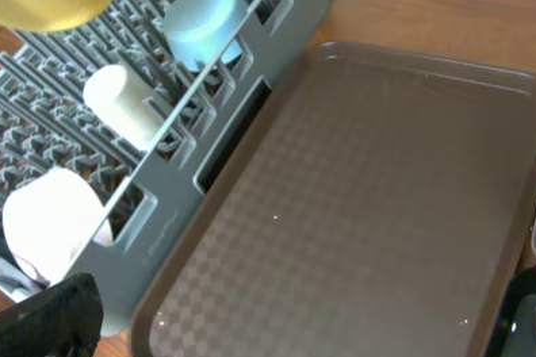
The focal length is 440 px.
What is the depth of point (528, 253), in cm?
35.2
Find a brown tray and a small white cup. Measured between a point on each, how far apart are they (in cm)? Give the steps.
Brown tray: at (325, 292), depth: about 38.8 cm
Small white cup: at (205, 14), depth: about 50.5 cm
Offset across the image: about 31.4 cm
Depth offset = 50.5 - 38.8 = 11.7 cm
Straight-line distance = sqrt(offset across the image^2 + depth offset^2) = sqrt(31.4^2 + 11.7^2) = 33.5 cm
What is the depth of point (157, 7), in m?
0.678
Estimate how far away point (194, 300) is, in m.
0.422
